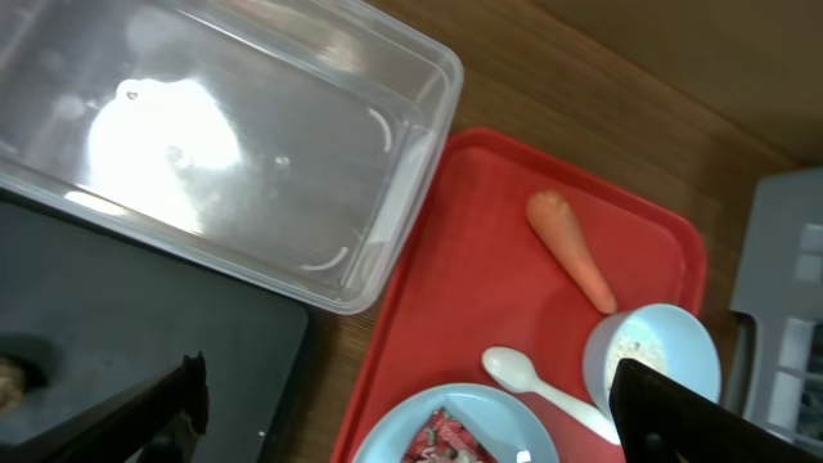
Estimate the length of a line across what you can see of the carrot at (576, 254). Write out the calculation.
Actual size ≈ 13.2 cm
Edge pixels: (536, 194), (614, 311)
Apparent size = sqrt((614 - 536)^2 + (311 - 194)^2) = 141 px
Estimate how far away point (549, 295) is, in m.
0.385
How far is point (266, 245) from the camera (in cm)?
32.9
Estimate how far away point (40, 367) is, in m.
0.285
